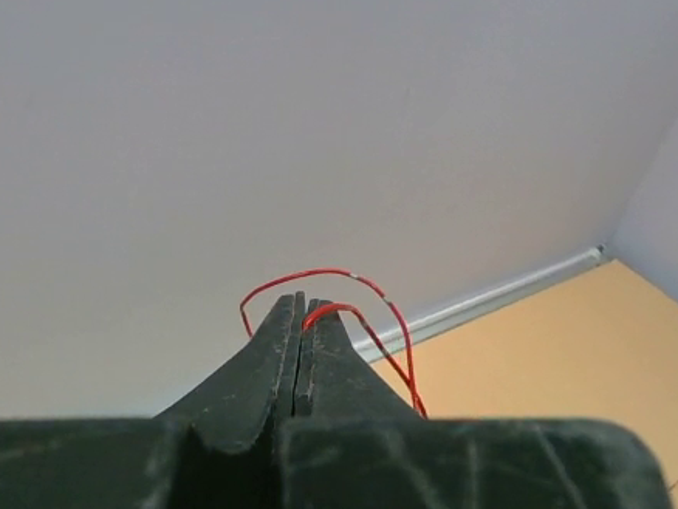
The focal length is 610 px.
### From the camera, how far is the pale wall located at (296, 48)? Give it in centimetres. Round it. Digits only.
43

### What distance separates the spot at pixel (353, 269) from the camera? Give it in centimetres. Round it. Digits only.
65

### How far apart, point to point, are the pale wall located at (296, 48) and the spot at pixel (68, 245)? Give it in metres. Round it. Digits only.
0.22

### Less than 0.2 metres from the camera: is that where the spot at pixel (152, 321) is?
No

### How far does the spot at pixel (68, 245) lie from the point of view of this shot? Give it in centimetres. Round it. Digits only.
43

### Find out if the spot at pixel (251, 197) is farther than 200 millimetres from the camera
Yes

